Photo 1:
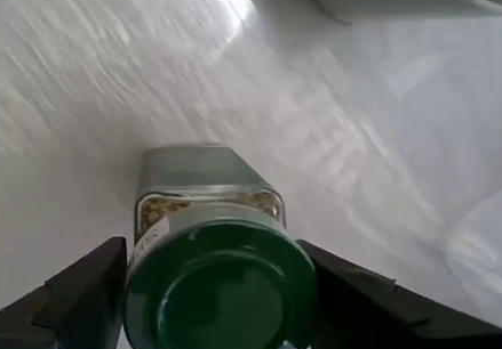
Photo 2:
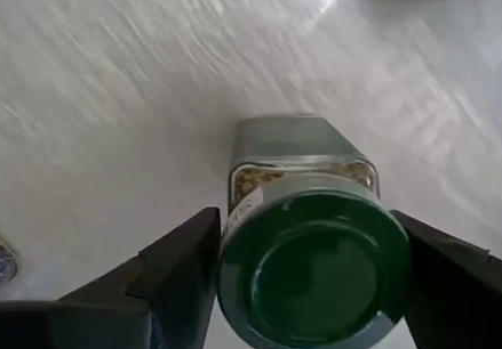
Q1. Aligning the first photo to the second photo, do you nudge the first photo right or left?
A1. right

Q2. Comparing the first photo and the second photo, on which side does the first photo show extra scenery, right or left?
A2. right

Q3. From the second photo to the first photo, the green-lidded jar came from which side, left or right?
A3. right

